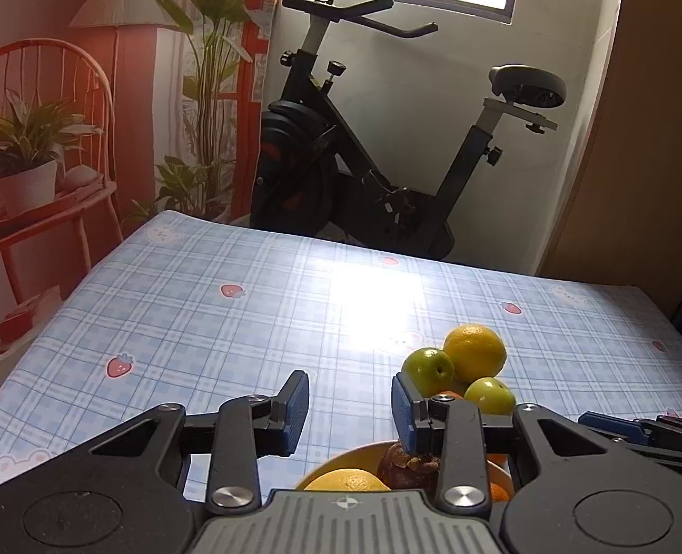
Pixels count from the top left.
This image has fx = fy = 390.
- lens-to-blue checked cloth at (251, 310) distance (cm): 40.5
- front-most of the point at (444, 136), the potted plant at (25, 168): potted plant at (25, 168)
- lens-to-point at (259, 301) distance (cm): 42.0
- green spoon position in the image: green spoon not visible
